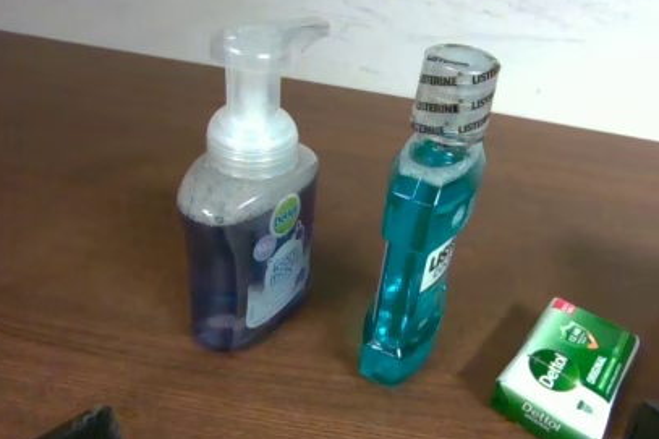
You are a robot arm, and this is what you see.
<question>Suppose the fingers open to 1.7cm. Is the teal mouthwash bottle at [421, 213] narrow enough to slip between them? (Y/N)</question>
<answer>N.</answer>
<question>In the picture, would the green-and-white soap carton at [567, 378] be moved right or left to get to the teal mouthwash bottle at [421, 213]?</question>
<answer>left</answer>
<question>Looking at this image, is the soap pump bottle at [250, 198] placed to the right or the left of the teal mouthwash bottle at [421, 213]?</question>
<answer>left</answer>
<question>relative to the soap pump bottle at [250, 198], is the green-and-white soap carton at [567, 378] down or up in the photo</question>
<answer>down</answer>
